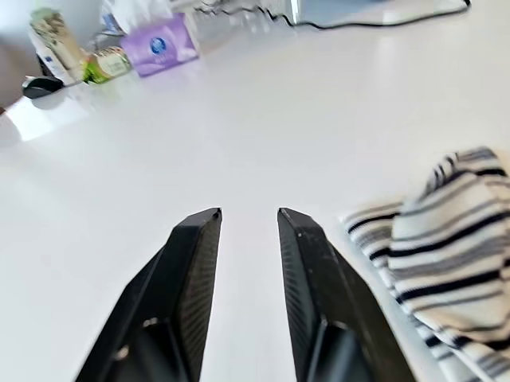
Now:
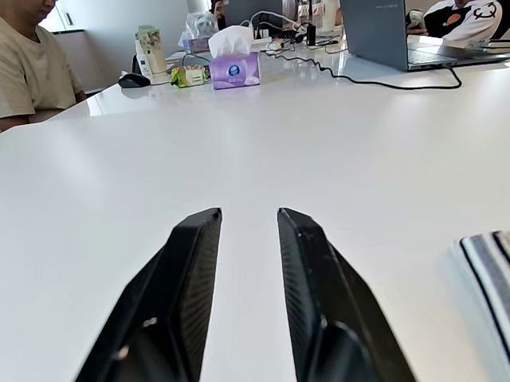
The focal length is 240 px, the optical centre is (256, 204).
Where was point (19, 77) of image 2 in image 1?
out of view
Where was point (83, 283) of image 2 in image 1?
out of view
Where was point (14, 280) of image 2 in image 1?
out of view
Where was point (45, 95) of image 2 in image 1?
out of view
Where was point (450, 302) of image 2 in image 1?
out of view
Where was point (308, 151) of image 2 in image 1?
[281, 167]
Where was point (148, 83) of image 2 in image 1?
[61, 86]
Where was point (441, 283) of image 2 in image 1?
out of view
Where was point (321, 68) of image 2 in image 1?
[273, 16]
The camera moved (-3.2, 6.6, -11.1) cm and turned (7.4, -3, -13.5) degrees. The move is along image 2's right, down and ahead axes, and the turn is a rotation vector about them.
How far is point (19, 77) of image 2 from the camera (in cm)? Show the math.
Match in image 1: out of view, so can't triangulate
Depth ≈ 78.9 cm
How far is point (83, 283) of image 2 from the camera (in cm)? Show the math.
Match in image 1: out of view, so can't triangulate
Depth ≈ 17.9 cm
